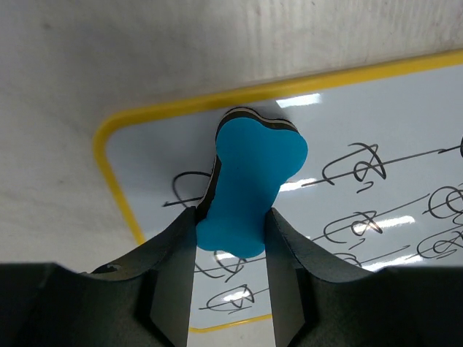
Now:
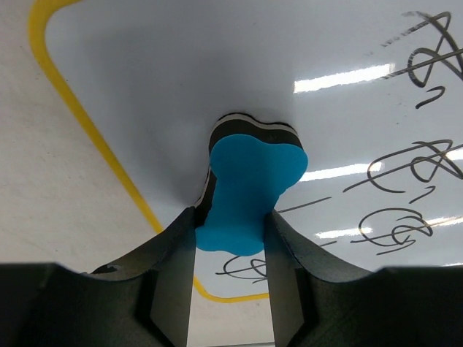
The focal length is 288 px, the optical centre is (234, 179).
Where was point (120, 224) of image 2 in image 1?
hidden
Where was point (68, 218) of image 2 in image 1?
hidden
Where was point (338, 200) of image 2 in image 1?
hidden
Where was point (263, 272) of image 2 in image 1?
[239, 305]
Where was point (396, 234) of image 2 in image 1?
hidden
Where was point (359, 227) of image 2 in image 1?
hidden
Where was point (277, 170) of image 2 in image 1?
moved
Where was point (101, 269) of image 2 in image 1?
on the gripper
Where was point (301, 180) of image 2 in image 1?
hidden
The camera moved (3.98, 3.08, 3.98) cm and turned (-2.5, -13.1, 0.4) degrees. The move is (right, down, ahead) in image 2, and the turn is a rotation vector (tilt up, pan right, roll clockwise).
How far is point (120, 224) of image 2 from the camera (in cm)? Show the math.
In image 1: hidden, so can't triangulate
Depth by eye ≈ 17.1 cm
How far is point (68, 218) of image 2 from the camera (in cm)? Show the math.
In image 1: hidden, so can't triangulate
Depth by eye ≈ 16.9 cm
